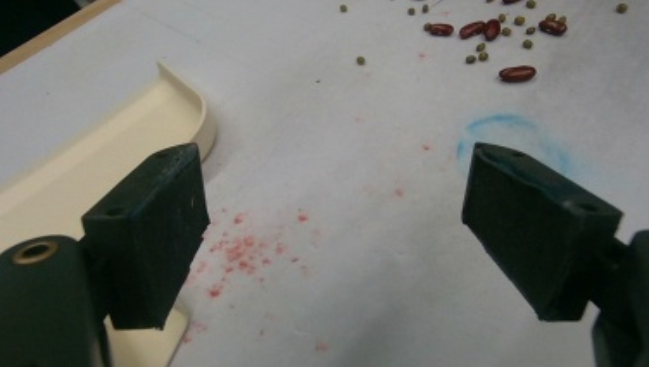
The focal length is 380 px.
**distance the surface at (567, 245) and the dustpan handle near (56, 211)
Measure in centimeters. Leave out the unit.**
24.4

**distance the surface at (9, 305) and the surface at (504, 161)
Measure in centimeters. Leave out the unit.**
10.4

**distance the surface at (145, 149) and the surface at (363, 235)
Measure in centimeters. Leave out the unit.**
14.7

